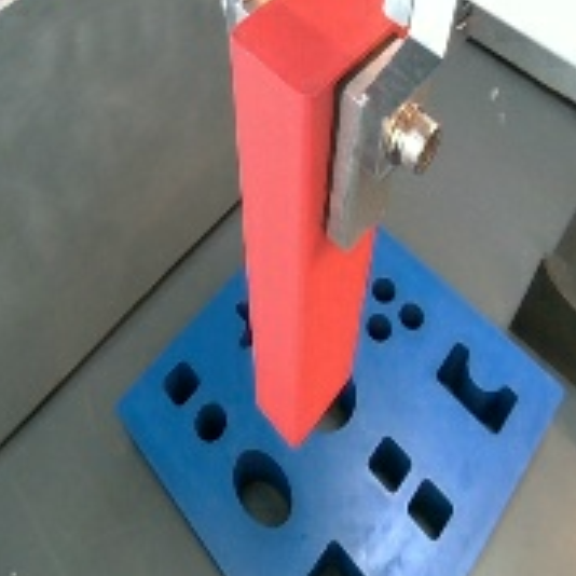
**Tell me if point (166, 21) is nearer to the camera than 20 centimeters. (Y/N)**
N.

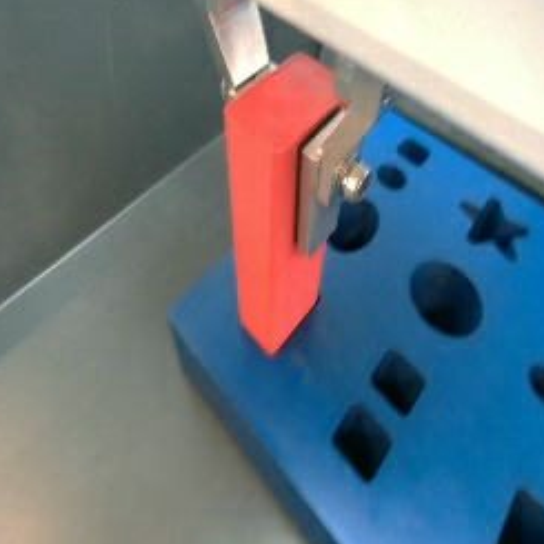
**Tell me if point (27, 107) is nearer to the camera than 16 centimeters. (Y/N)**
N.

